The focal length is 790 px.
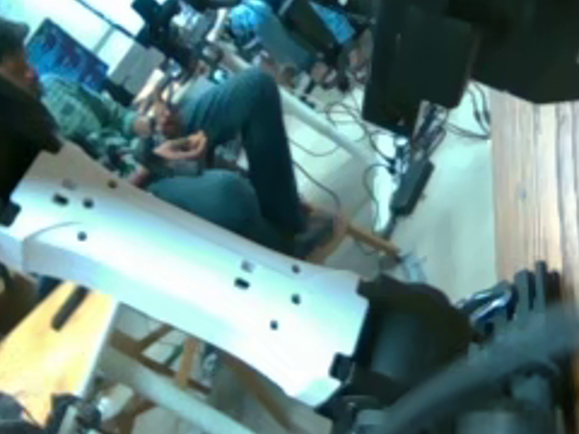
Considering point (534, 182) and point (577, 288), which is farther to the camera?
point (534, 182)

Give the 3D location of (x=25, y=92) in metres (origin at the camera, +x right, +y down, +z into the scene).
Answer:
(-0.145, -0.068, 0.418)

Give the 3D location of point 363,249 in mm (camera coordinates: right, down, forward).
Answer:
(261, 112, 2861)

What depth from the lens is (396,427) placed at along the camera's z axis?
421mm

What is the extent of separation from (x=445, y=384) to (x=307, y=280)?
9.0 centimetres

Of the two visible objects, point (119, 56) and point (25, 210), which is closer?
point (25, 210)

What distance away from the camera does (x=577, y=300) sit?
22.51 inches

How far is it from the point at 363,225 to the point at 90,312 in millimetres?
1421

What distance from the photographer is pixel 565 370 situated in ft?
1.79

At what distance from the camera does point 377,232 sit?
304.4 centimetres

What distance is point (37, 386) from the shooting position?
1.95m

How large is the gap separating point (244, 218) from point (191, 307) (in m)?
1.77

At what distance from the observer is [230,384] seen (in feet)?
10.35

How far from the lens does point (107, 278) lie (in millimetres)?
419

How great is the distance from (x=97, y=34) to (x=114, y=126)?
99.3 cm

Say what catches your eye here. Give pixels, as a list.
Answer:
- blurred strand (449, 389)

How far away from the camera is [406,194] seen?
302.5 cm
